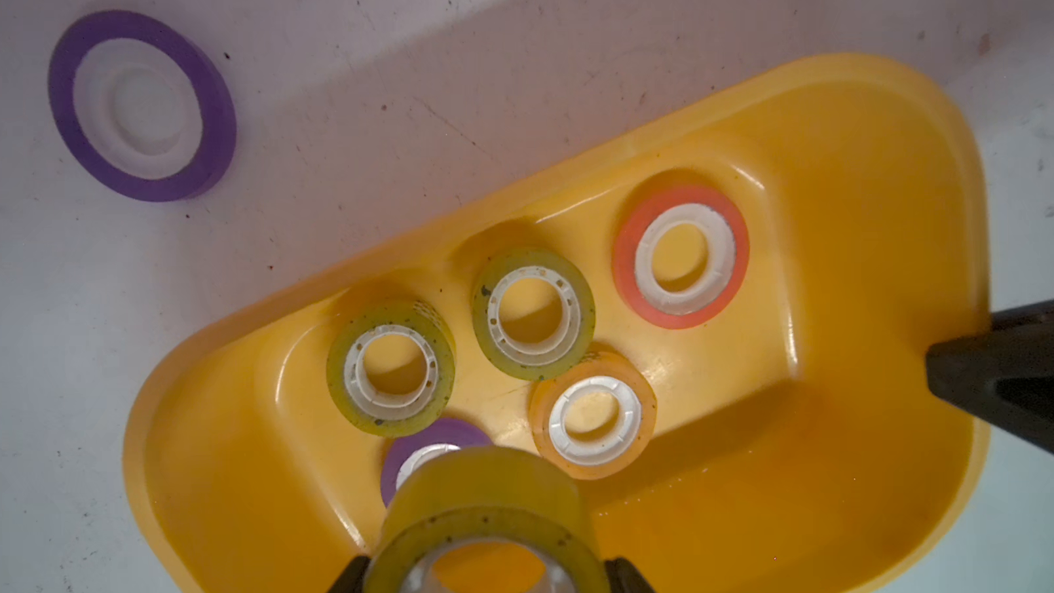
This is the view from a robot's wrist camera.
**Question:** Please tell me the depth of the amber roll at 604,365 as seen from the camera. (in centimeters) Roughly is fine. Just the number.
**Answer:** 18

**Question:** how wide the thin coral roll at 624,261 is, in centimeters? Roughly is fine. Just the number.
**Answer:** 5

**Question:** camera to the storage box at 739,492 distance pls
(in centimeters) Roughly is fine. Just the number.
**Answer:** 19

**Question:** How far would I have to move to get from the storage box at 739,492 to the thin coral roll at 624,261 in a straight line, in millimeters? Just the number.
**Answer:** 107

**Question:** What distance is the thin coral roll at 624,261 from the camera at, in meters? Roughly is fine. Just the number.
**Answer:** 0.17

